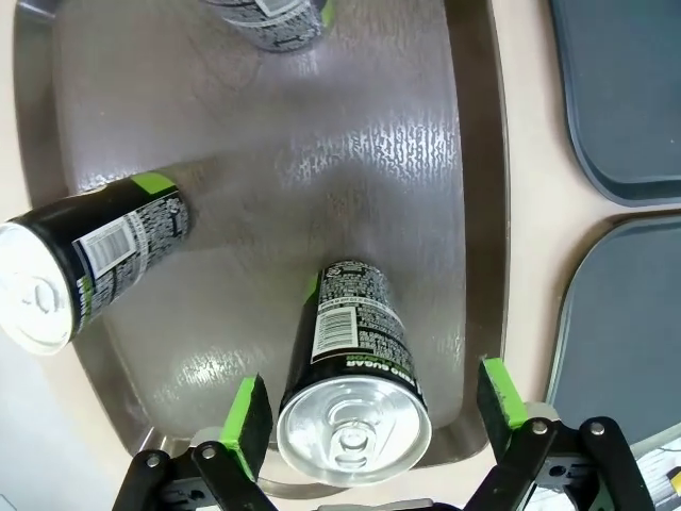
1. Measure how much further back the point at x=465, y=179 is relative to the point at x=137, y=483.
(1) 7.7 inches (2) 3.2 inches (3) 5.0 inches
3
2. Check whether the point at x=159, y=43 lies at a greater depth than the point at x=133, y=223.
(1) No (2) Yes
2
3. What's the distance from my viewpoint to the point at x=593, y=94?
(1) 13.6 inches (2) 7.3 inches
2
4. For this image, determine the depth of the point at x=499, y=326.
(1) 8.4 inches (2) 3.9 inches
1
